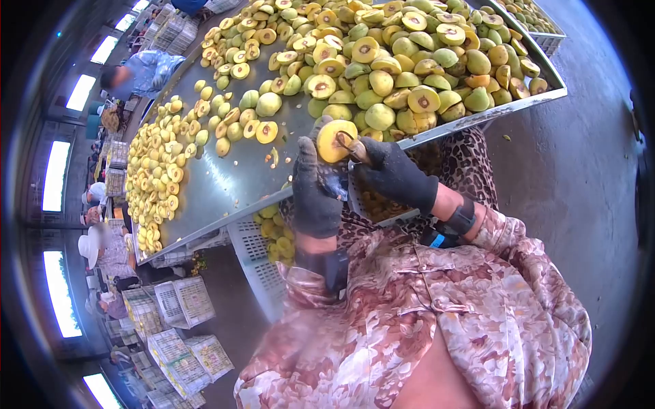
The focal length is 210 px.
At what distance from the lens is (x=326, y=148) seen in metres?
0.295

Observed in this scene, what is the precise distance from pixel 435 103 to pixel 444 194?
20.0 cm

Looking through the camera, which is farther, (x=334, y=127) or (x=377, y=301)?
(x=334, y=127)

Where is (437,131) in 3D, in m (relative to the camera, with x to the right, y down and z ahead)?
(0.210, -0.141, 0.366)

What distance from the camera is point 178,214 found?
2.404 feet

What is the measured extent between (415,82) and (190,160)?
2.698 feet

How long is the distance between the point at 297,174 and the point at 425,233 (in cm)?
21.2

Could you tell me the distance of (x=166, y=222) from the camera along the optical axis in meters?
0.773

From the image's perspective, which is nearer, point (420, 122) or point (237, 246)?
point (420, 122)

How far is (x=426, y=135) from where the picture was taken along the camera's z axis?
0.375 metres

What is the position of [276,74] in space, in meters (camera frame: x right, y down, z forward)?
(-0.178, -0.404, 0.558)

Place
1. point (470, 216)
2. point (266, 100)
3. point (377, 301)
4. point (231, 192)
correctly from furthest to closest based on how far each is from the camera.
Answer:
point (231, 192) → point (266, 100) → point (470, 216) → point (377, 301)

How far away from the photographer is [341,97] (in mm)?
429

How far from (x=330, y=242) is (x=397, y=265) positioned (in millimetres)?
114

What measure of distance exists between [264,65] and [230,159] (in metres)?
0.340

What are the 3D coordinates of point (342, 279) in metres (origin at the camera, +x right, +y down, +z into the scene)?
(0.015, 0.118, 0.300)

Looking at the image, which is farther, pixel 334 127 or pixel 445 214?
pixel 334 127

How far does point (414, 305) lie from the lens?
0.164 m

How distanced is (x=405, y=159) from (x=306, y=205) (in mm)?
151

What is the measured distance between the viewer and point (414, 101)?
350 mm

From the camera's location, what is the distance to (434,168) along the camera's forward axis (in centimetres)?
63.5

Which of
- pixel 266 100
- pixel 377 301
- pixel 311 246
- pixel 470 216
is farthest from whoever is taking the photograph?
pixel 266 100

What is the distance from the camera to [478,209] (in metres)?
0.247
